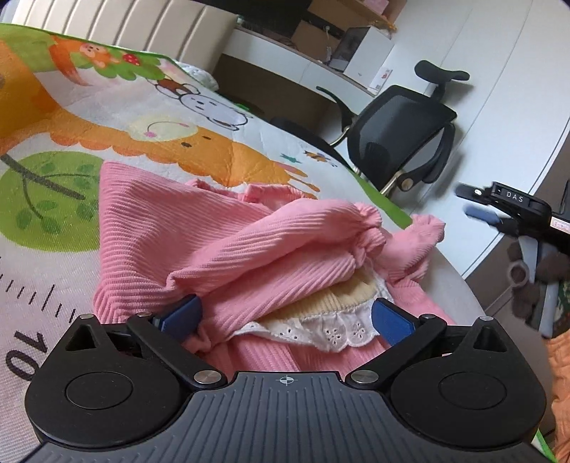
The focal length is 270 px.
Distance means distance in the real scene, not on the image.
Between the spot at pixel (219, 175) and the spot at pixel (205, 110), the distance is 27 centimeters.
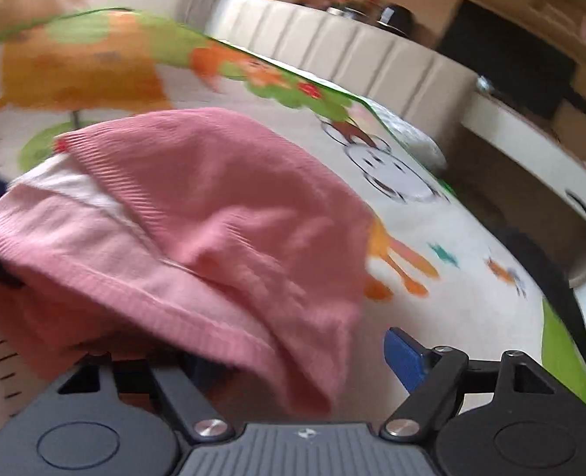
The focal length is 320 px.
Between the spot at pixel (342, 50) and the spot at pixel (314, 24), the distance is 28 centimeters.
